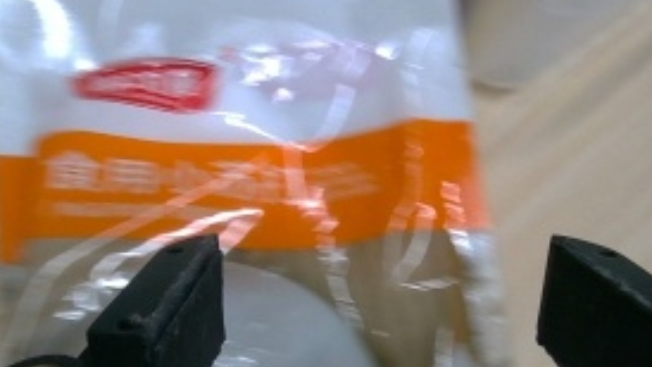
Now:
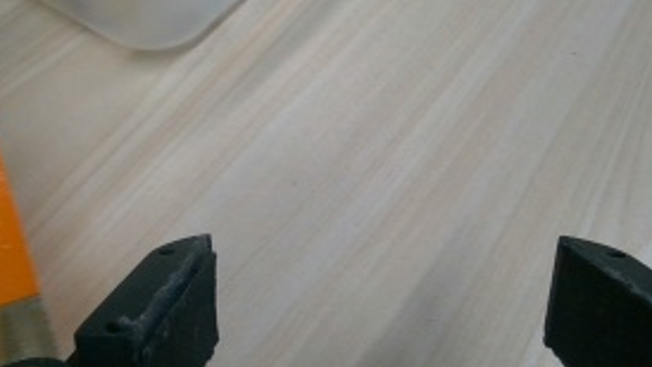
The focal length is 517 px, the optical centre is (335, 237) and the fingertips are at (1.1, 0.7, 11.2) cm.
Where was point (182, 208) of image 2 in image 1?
[511, 204]
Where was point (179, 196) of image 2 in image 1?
[511, 195]
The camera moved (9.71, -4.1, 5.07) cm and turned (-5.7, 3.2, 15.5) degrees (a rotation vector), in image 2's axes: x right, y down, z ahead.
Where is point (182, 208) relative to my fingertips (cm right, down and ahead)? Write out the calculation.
Match in image 1: (511, 204)
Lens distortion: small
With the camera's turn undone = (511, 204) rotated by (5.7, -3.2, -15.5) degrees = (460, 111)
Parallax in x = 460 − 182 = 278 px
Pixels from centre = 460 − 335 = 125 px
Depth = (focal length × move right − pixels from centre × move ahead) / parallax = (517 × 9.71 − 125 × 5.07) / 278 = (5020.07 − 633.75) / 278 = 4386.32 / 278 = 15.8 cm
Right of the camera = (x − centre x) × depth / focal length = (182 − 335) × 15.8 / 517 = -4.7 cm
Down from the camera = (y − centre y) × depth / focal length = (208 − 237) × 15.8 / 517 = -0.9 cm
From the fingertips = (right, down, depth) − fingertips = (-4.7, -0.9, 15.8) − (1.1, 0.7, 11.2) = (-5.8, -1.6, 4.6) cm
If I closed now, would that point be between the fingertips? no
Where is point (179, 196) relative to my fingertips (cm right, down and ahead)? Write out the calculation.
Match in image 1: (511, 195)
Lens distortion: small
With the camera's turn undone = (511, 195) rotated by (5.7, -3.2, -15.5) degrees = (458, 102)
Parallax in x = 458 − 179 = 279 px
Pixels from centre = 458 − 335 = 123 px
Depth = (focal length × move right − pixels from centre × move ahead) / parallax = (517 × 9.71 − 123 × 5.07) / 279 = (5020.07 − 623.61) / 279 = 4396.46 / 279 = 15.8 cm
Right of the camera = (x − centre x) × depth / focal length = (179 − 335) × 15.8 / 517 = -4.8 cm
Down from the camera = (y − centre y) × depth / focal length = (196 − 237) × 15.8 / 517 = -1.3 cm
From the fingertips = (right, down, depth) − fingertips = (-4.8, -1.3, 15.8) − (1.1, 0.7, 11.2) = (-5.9, -2.0, 4.6) cm
If I closed now, would that point be between the fingertips? no
